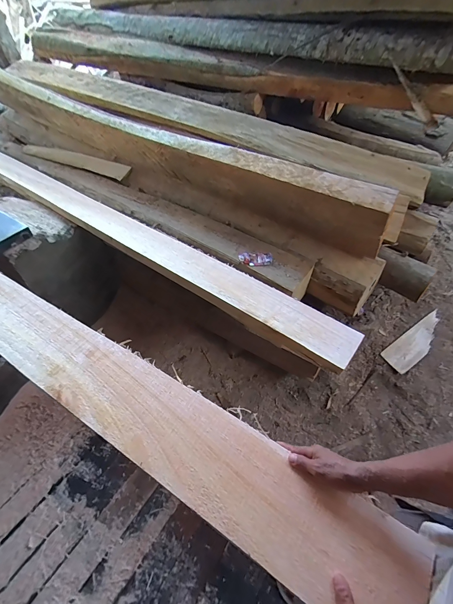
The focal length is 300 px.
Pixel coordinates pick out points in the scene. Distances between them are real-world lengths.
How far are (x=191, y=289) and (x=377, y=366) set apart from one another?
1.056 meters

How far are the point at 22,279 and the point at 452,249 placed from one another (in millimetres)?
2419

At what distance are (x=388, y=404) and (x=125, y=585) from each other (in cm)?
131.8

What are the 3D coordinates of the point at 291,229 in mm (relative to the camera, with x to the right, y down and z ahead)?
(304, -340, 1386)

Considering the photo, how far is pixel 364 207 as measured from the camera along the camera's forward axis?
1026 mm

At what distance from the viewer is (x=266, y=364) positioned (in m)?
1.601

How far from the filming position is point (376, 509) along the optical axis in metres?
0.532

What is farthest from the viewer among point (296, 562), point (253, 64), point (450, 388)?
point (253, 64)

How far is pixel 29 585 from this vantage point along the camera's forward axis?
42.00 inches

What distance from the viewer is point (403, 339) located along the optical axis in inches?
61.07

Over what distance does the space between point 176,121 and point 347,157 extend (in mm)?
977

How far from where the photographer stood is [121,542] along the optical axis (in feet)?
3.790

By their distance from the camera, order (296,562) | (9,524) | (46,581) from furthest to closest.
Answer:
(9,524)
(46,581)
(296,562)

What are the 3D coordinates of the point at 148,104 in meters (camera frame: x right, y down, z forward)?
(-0.489, -1.236, 1.848)

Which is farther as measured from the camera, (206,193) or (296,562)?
(206,193)

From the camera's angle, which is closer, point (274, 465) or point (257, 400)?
point (274, 465)

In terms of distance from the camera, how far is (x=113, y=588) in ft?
3.490

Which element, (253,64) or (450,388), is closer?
(450,388)

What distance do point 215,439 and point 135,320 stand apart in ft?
4.050

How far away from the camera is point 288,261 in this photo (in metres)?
1.275

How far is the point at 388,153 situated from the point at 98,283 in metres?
1.961

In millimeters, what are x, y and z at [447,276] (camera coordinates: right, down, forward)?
(1299, -152, 1737)

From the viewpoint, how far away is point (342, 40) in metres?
1.418
